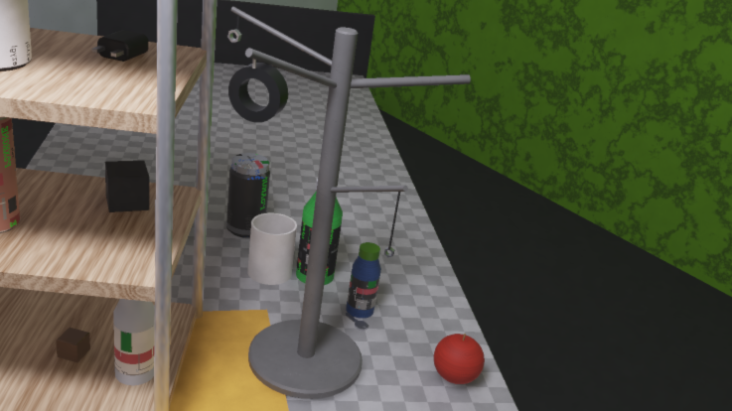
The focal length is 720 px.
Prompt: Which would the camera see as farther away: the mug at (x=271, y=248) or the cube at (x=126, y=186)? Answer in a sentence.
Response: Checking the mug at (x=271, y=248) against the cube at (x=126, y=186), the farther from the camera turns out to be the mug.

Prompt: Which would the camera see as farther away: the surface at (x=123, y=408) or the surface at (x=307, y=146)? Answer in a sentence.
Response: Checking the surface at (x=123, y=408) against the surface at (x=307, y=146), the farther from the camera turns out to be the surface at (x=307, y=146).

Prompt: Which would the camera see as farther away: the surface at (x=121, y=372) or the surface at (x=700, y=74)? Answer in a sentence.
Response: Checking the surface at (x=121, y=372) against the surface at (x=700, y=74), the farther from the camera turns out to be the surface at (x=700, y=74).

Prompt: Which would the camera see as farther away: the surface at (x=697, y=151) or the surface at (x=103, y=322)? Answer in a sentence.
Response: Checking the surface at (x=697, y=151) against the surface at (x=103, y=322), the farther from the camera turns out to be the surface at (x=697, y=151).

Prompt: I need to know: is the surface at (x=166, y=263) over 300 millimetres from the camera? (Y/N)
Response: Y.

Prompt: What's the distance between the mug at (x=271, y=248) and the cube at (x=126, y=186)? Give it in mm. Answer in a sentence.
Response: Going straight from the mug at (x=271, y=248) to the cube at (x=126, y=186) covers 302 millimetres.

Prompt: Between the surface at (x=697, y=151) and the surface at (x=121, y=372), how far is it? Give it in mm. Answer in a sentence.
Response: The actual distance between the surface at (x=121, y=372) and the surface at (x=697, y=151) is close to 2388 millimetres.

